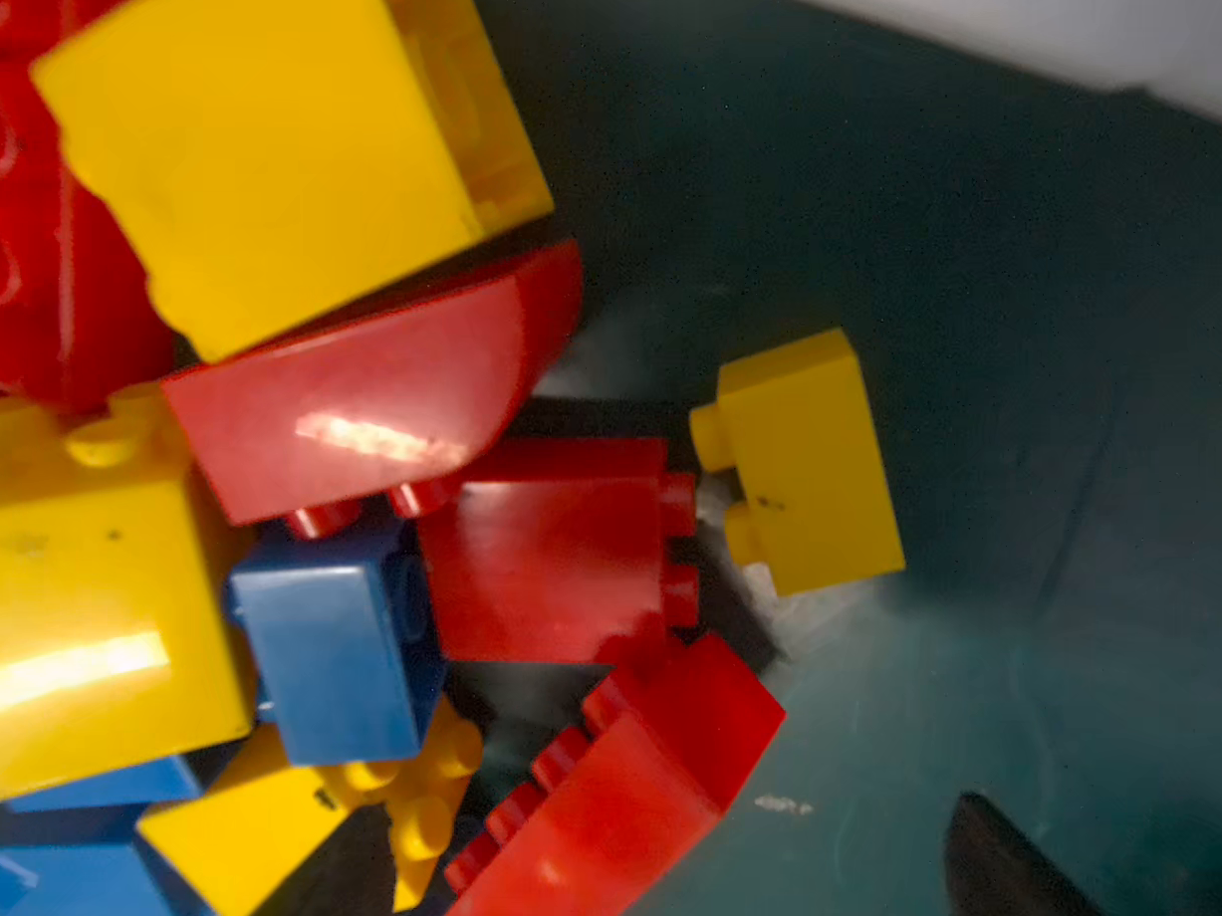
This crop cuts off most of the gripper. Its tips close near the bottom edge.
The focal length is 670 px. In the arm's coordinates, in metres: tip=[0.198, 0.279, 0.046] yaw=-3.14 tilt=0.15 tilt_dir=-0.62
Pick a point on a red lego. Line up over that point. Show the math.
Red lego: at (603, 826)
Spot straight below the gripper: (650, 807)
Gap right in the image ≈ -0.007 m
Gap up in the image ≈ -0.005 m
Image right, in the arm's axes = (cos(yaw), sin(yaw)) = (cos(-3.14), sin(-3.14)) = (-1.000, -0.002)
Image up, in the arm's axes = (-sin(yaw), cos(yaw)) = (0.002, -1.000)
Move = gap right * image right + gap up * image up = -0.007 * (-1.000, -0.002) + (-0.005) * (0.002, -1.000) = (0.007, 0.005) m
Goal = tip + move = (0.198, 0.279) + (0.007, 0.005) = (0.205, 0.284) m
Length of the move = sqrt(0.007^2 + 0.005^2) = 0.009 m
Lined up before moving (within 0.02 m)? 0.009 < 0.02, so yes
